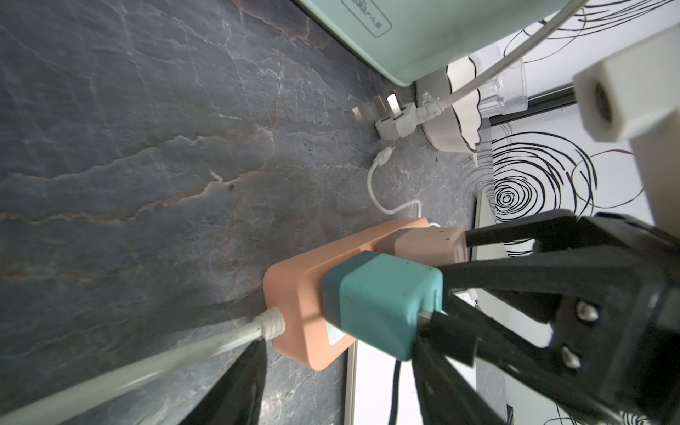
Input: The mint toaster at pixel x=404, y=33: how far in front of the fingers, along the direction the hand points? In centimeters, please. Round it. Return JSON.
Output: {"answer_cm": 14}
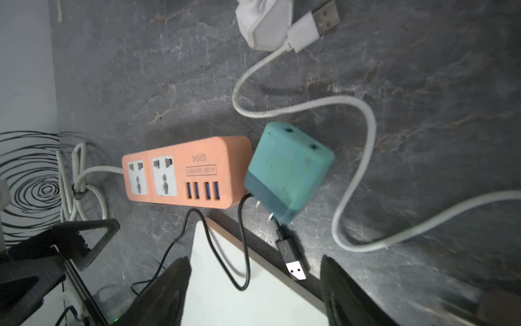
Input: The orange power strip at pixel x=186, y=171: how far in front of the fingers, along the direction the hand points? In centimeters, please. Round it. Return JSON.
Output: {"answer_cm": 7}
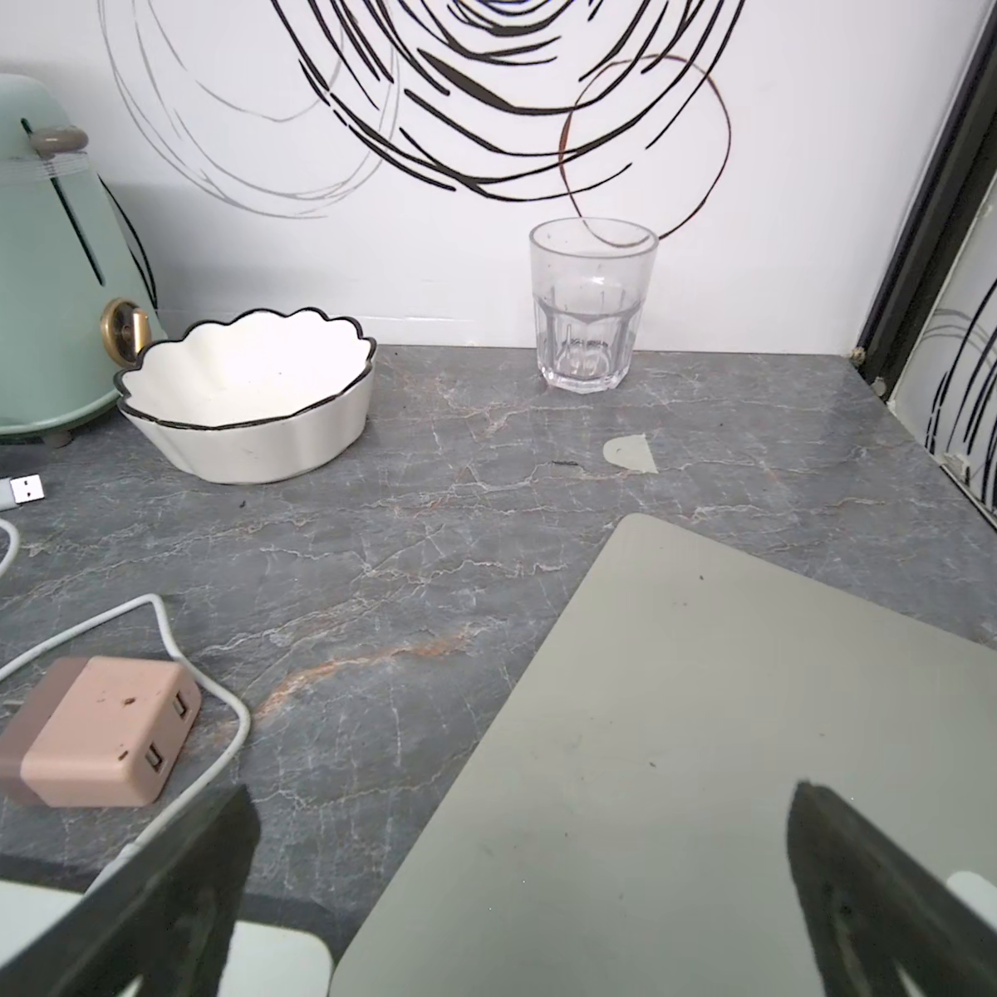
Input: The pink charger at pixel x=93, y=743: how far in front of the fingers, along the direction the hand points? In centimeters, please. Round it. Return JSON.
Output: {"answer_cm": 6}
